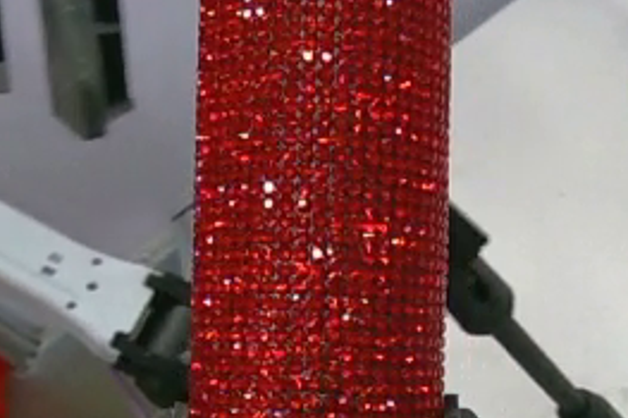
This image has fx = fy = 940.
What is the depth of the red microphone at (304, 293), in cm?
13.1
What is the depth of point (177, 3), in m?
0.806
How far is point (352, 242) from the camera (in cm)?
12.3
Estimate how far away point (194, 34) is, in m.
0.832
